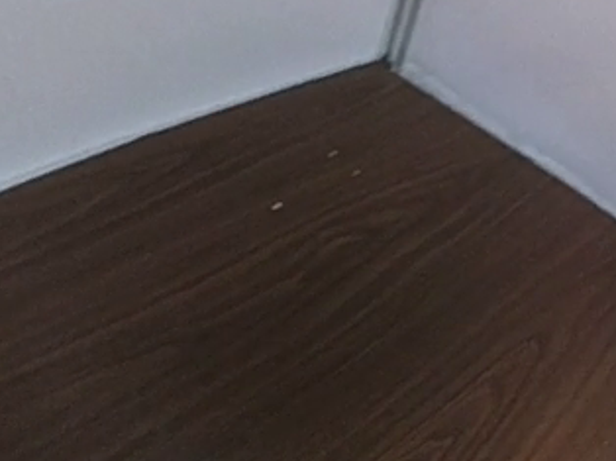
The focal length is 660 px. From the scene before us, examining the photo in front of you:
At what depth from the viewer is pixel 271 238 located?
0.60 m

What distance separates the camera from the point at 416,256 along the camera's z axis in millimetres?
610

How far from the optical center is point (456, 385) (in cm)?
50.2

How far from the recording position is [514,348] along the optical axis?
541 mm

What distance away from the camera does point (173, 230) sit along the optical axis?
58.2 centimetres

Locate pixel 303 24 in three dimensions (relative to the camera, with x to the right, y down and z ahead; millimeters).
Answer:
(-9, -250, 779)

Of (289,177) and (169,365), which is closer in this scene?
(169,365)

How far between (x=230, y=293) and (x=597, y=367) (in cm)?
32.5

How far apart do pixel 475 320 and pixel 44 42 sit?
0.46 metres

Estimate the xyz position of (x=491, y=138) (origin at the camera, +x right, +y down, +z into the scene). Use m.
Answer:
(0.229, -0.116, 0.797)

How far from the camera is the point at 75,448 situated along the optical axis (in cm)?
41.1

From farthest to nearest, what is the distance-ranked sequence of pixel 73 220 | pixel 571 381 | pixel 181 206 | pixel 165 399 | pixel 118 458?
pixel 181 206 > pixel 73 220 > pixel 571 381 > pixel 165 399 > pixel 118 458

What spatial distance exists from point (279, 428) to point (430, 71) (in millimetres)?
630

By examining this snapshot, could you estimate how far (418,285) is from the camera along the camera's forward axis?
579 mm

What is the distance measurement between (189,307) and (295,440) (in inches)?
5.57

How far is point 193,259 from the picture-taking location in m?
0.56

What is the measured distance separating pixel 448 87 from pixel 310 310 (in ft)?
1.62

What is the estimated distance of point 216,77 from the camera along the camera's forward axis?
73.1cm

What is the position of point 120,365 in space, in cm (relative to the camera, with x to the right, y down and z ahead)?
(-13.9, 9.9, 46.9)

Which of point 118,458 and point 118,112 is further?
point 118,112

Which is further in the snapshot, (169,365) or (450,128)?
(450,128)

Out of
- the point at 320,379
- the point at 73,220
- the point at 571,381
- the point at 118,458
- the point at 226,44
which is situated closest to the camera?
the point at 118,458

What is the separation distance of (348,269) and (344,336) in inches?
3.00
